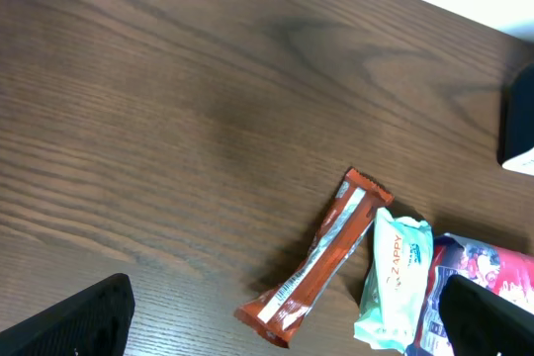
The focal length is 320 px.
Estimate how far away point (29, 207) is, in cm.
26.4
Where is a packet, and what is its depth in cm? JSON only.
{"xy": [274, 314], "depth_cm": 25.4}
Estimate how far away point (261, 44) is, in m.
0.323
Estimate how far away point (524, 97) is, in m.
0.337
